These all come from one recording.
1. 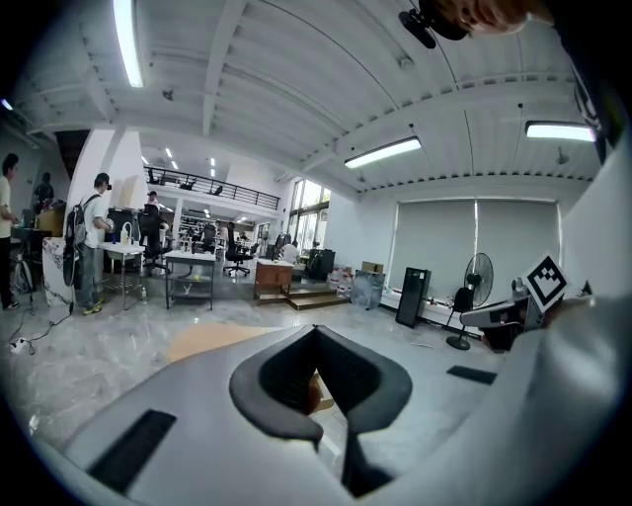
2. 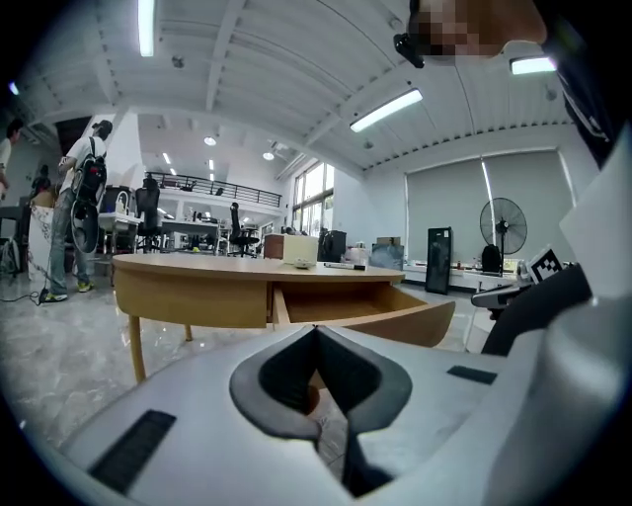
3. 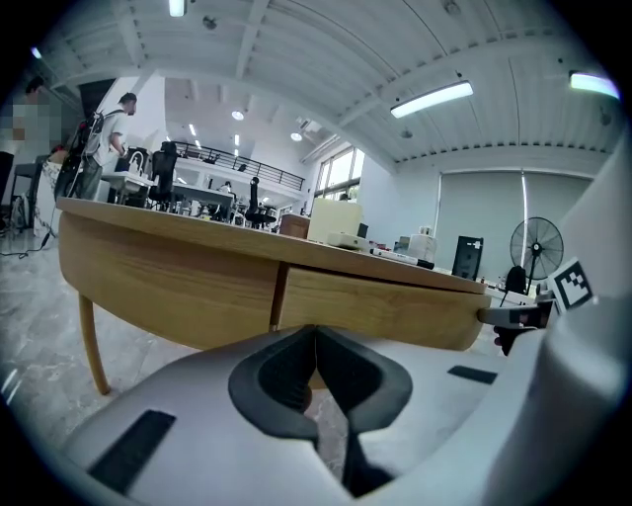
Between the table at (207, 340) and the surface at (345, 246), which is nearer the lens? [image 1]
table at (207, 340)
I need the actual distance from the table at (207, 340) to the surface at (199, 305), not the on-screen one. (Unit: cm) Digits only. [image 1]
166
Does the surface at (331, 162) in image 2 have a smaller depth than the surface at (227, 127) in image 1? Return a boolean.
False
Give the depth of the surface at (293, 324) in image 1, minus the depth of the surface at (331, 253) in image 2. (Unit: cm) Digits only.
-169
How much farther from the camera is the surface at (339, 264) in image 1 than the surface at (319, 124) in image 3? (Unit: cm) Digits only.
228
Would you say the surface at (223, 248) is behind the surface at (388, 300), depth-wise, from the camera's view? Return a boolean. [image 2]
True
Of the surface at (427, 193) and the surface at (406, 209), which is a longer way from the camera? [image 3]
surface at (406, 209)
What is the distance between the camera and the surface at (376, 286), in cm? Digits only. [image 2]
47
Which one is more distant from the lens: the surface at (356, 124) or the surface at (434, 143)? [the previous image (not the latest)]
surface at (434, 143)
